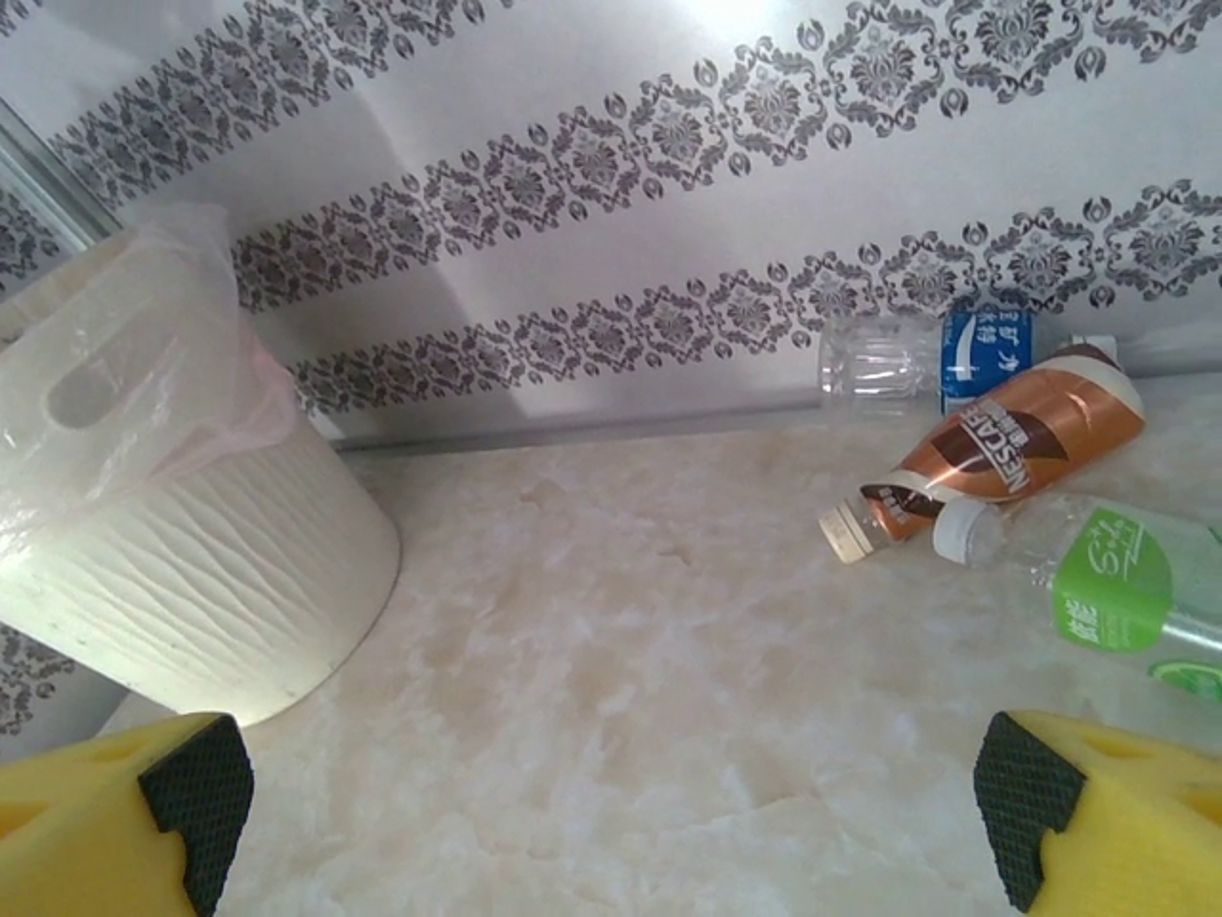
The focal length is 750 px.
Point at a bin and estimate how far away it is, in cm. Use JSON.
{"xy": [172, 516], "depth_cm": 45.5}
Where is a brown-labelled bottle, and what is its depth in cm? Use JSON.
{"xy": [1003, 449], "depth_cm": 37.3}
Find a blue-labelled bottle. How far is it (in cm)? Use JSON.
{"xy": [955, 362], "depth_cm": 42.6}
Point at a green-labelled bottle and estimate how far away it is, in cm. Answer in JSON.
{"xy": [1116, 574], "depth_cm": 29.6}
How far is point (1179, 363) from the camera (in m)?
0.43
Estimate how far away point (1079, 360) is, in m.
0.37
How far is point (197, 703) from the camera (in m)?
0.54
